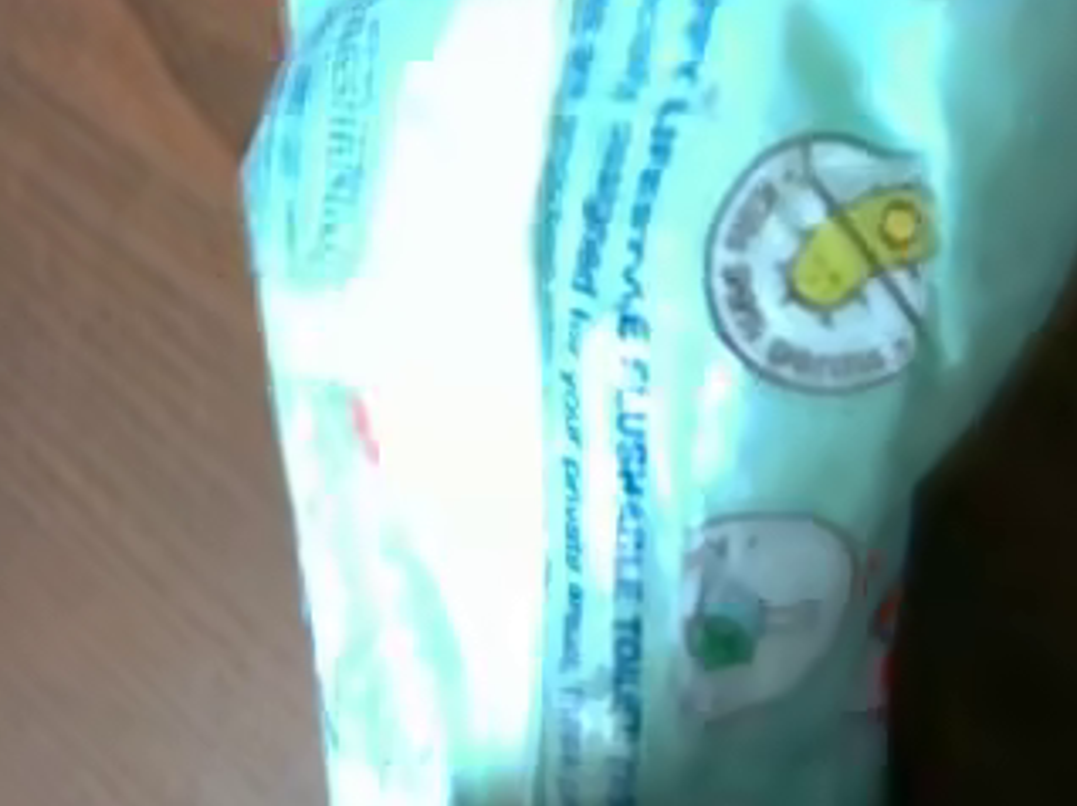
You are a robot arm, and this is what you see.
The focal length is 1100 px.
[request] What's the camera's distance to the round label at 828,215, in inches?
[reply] 2.4in
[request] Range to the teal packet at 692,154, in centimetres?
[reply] 6.2cm
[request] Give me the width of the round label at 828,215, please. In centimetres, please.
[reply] 1.2cm
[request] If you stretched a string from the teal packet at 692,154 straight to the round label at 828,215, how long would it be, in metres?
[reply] 0.008m
